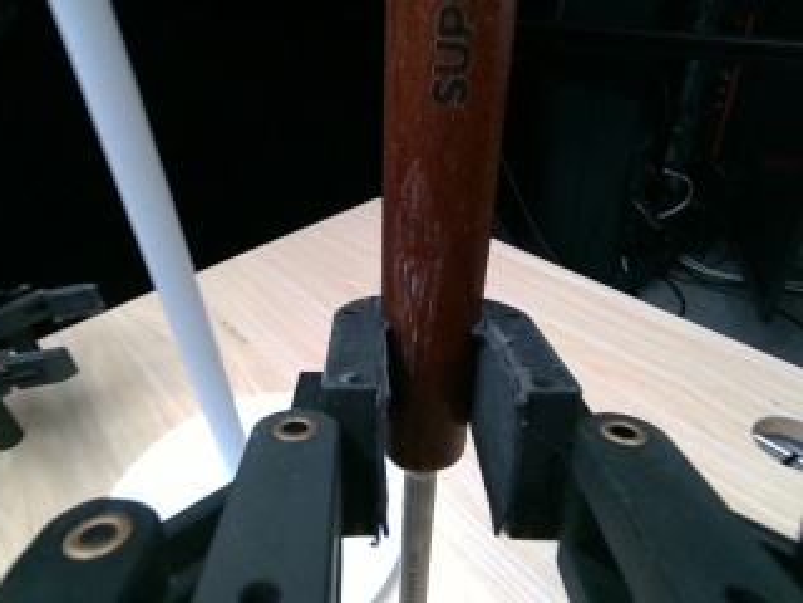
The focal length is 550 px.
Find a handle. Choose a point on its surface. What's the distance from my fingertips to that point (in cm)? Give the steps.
Where the fingertips would meet: at (416, 333), depth ≈ 11.2 cm
Handle: at (442, 214), depth ≈ 8.0 cm
Ahead = object depth − fingertip depth = 8.0 − 11.2 = -3.2 cm
Right of the fingertips ≈ 0.1 cm
Down from the fingertips ≈ -1.9 cm
Distance = √(ahead² + right² + down²) = √((-3.2)² + 0.1² + (-1.9)²) = 3.7 cm
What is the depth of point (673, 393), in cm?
42.8
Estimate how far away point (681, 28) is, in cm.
121.7
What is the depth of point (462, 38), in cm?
7.0
